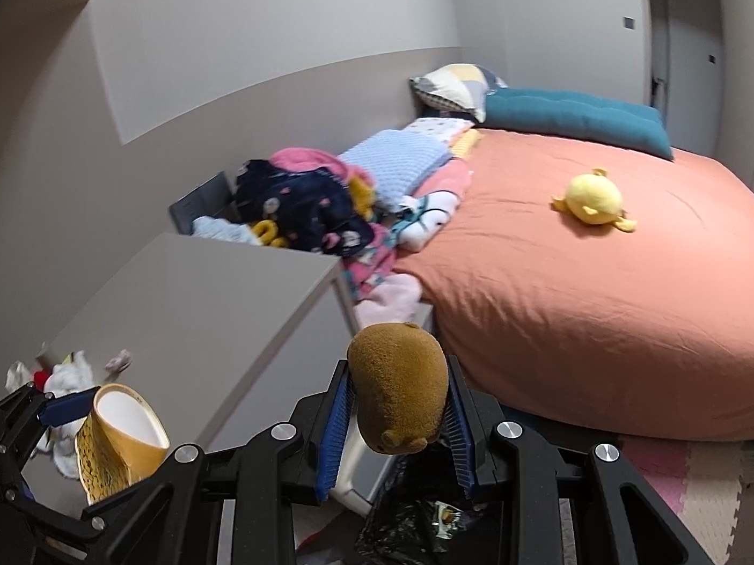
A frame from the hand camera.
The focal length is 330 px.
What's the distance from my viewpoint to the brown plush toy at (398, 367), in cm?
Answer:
10.0 centimetres
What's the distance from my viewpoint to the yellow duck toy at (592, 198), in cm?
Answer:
80.1 centimetres
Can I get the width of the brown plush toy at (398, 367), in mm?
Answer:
30 millimetres
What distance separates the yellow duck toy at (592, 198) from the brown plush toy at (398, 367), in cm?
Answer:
93.8 centimetres
